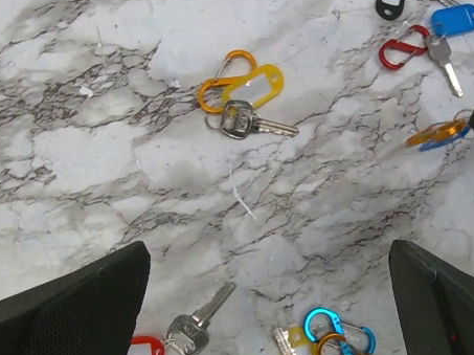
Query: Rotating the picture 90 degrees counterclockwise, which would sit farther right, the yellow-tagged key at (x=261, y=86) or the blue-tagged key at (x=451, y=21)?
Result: The yellow-tagged key
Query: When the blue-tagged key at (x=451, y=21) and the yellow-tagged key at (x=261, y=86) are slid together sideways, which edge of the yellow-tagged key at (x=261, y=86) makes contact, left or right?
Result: Right
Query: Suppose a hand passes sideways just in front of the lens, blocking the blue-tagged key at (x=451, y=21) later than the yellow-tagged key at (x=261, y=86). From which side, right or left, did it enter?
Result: Left
